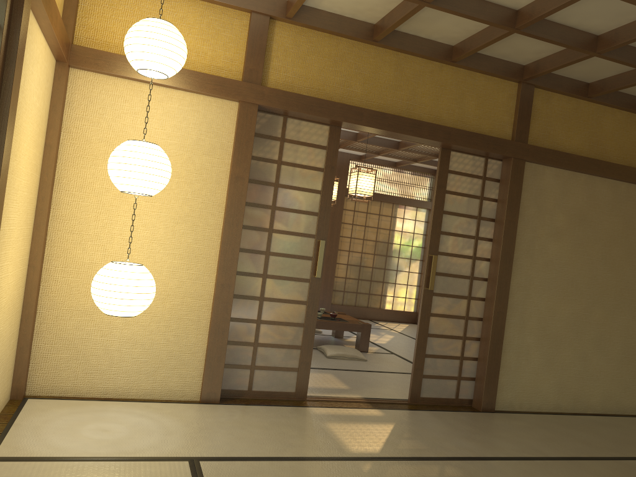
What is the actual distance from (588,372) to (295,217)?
3191 mm

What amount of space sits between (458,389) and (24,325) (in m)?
3.51

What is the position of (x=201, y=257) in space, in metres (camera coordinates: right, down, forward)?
(-0.85, 0.14, 4.04)

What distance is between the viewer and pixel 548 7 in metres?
3.51

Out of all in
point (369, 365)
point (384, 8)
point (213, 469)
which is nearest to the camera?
point (213, 469)

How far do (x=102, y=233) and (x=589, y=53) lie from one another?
3.75 m

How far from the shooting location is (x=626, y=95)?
17.0 ft

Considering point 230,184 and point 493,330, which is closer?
point 230,184

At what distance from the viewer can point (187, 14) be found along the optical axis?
396cm

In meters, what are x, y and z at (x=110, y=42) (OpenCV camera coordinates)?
(-1.43, -1.35, 3.80)

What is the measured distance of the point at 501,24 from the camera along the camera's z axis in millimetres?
3776

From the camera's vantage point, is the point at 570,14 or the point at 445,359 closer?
the point at 570,14

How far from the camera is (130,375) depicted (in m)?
3.90

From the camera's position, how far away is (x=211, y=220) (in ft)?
13.3

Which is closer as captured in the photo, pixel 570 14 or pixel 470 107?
pixel 570 14

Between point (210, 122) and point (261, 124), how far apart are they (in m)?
0.44

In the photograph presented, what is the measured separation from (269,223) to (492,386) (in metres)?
2.41

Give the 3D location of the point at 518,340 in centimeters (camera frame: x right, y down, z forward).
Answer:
(180, 91, 495)

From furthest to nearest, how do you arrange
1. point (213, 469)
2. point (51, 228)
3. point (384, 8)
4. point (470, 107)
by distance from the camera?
point (470, 107) → point (384, 8) → point (51, 228) → point (213, 469)

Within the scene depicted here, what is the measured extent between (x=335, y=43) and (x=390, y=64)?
0.50 metres

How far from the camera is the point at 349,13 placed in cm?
421

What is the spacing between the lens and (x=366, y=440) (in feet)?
12.0

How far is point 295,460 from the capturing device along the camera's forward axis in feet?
10.3
